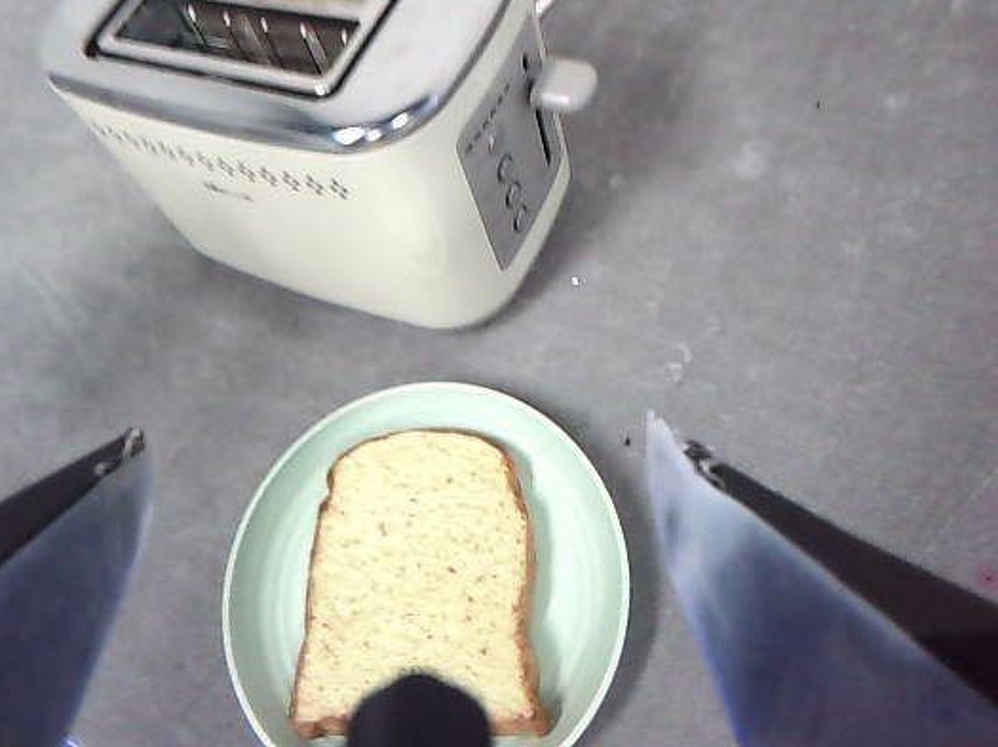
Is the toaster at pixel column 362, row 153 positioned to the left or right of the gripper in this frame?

left

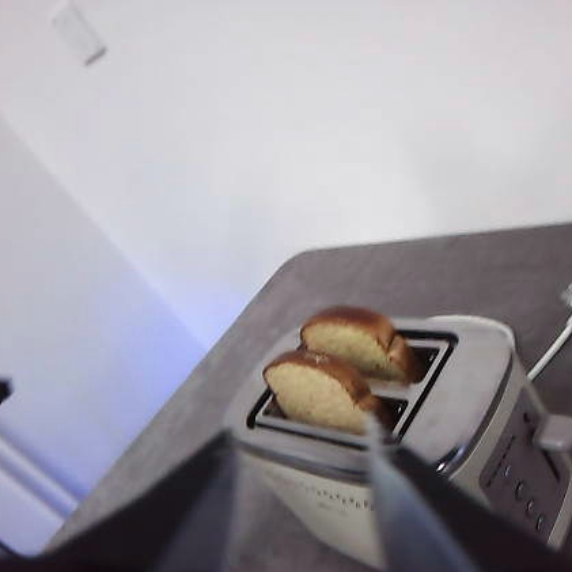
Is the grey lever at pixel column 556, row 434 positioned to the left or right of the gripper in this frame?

right

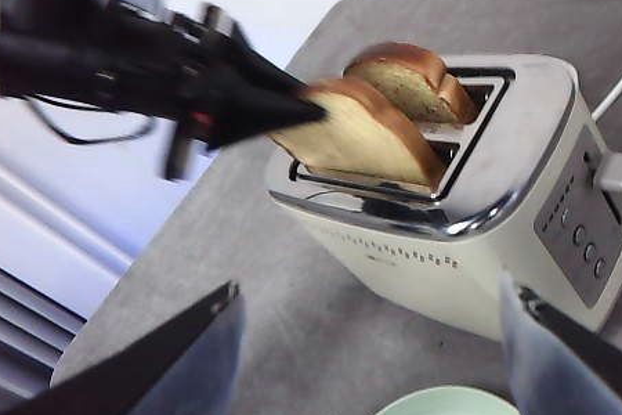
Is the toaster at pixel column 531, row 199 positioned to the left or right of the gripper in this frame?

right

